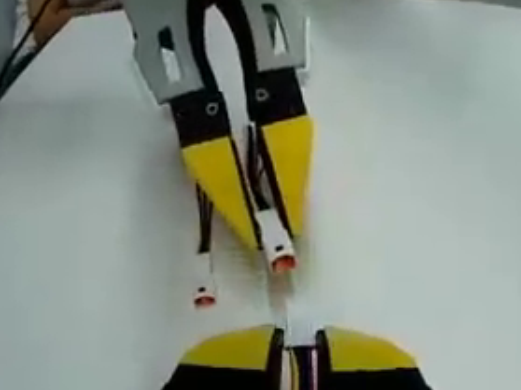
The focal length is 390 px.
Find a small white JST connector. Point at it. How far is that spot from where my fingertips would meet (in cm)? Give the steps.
Where the fingertips would meet: at (322, 313), depth: about 12.8 cm
Small white JST connector: at (273, 236), depth: about 15.9 cm
Ahead = object depth - fingertip depth = 15.9 - 12.8 = 3.1 cm
Right of the fingertips: about -1.8 cm
Down from the fingertips: about -2.1 cm
Distance = sqrt(ahead^2 + right^2 + down^2) = sqrt(3.1^2 + (-1.8)^2 + (-2.1)^2) = 4.2 cm
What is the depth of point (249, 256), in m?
0.192
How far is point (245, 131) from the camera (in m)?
0.277
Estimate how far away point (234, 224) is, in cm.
15.6
